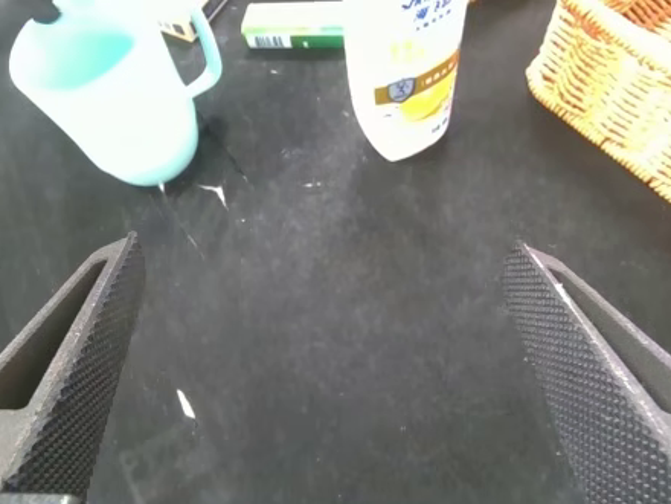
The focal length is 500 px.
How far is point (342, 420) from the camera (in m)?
0.25
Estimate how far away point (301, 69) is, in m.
0.35
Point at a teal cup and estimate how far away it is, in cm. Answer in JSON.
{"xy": [115, 92], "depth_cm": 25.0}
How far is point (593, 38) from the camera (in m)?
0.24
